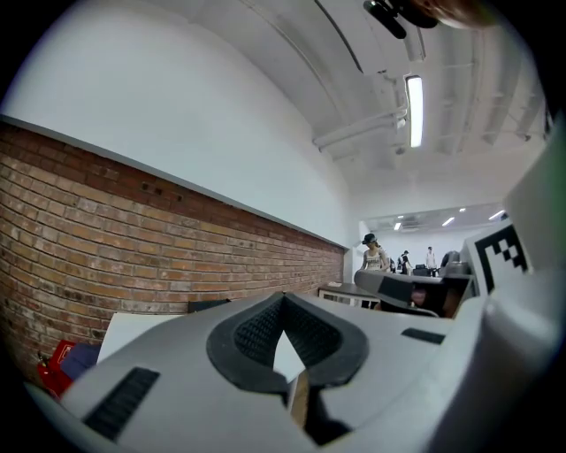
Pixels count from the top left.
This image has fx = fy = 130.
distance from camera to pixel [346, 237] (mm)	2588
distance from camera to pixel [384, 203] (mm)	2621
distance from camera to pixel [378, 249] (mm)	2032
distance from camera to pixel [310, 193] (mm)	1525
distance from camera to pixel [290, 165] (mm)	1263
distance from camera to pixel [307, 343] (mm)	74
